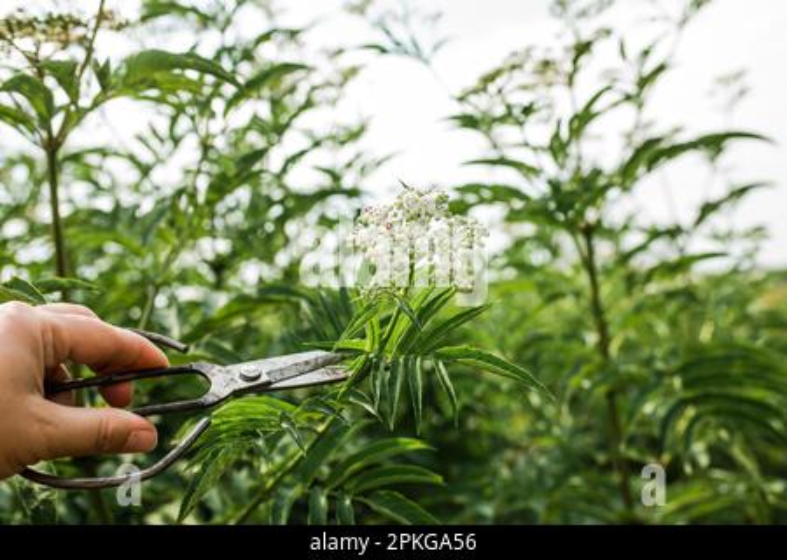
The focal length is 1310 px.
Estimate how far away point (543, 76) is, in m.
1.00
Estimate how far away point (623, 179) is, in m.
0.99
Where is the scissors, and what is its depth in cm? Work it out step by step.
Pixel: (212, 398)
Opposite edges: (23, 471), (331, 352)
Span in the image = sqrt((331 - 23)^2 + (471 - 352)^2) = 330 px
True span ≈ 18.1 cm
Depth = focal length * true span / span in the image = 1310 * 18.1 / 330 = 71.9 cm
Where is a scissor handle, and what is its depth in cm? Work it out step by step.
Pixel: (140, 412)
Opposite edges: (51, 487), (210, 364)
Span in the image = sqrt((210 - 51)^2 + (487 - 364)^2) = 201 px
True span ≈ 11.0 cm
Depth = focal length * true span / span in the image = 1310 * 11.0 / 201 = 71.7 cm
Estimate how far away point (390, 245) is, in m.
0.66
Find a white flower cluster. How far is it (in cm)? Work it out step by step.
Pixel: (418, 244)
Opposite edges: (352, 233), (483, 252)
Span in the image = sqrt((483 - 352)^2 + (252 - 233)^2) = 132 px
True span ≈ 6.7 cm
Depth = focal length * true span / span in the image = 1310 * 6.7 / 132 = 66.5 cm
